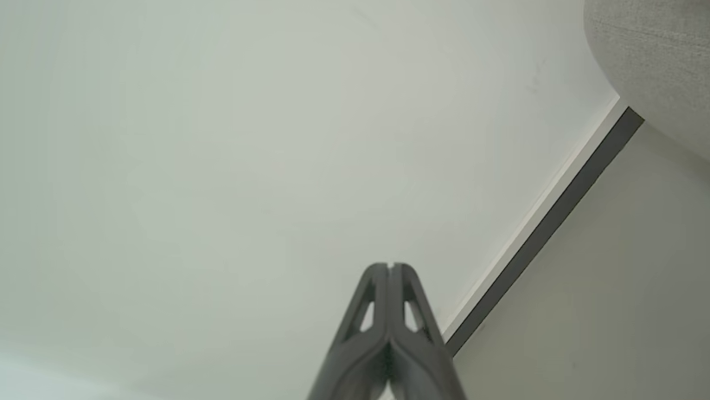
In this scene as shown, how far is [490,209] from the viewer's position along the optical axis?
29.61 inches

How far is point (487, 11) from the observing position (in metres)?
0.61

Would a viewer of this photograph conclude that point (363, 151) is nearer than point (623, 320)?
No

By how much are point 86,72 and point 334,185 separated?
1.281 ft

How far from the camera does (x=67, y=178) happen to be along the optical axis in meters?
0.73

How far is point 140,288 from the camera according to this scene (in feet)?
2.75

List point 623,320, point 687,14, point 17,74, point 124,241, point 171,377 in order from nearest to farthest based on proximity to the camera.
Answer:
point 687,14, point 623,320, point 17,74, point 124,241, point 171,377

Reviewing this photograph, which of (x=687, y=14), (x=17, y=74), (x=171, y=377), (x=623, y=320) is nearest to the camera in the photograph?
(x=687, y=14)

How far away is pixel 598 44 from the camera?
0.38 m

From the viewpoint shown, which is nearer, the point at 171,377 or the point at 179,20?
the point at 179,20

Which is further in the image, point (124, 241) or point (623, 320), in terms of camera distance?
point (124, 241)

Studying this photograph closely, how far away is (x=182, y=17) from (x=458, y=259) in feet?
1.94

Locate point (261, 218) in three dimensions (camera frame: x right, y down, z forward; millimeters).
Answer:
(-165, 35, 765)

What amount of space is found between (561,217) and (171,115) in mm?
681

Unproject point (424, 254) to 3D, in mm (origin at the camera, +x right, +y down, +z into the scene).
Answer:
(131, 106, 796)

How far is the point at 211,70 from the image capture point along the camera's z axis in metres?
0.66

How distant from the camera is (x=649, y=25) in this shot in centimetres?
28.7

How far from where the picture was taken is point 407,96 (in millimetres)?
665

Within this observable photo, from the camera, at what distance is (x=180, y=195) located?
74.7 centimetres

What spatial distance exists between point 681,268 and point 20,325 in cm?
119.7

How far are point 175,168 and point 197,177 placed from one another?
0.04m

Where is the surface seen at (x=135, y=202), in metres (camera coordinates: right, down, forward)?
(-0.374, 0.006, 0.755)

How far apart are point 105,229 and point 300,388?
1.751 ft
